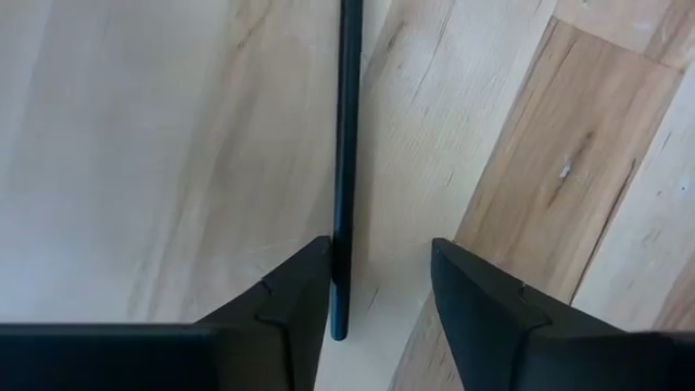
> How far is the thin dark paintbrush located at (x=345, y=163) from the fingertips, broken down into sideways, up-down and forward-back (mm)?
left by 11mm, up by 33mm and back by 10mm
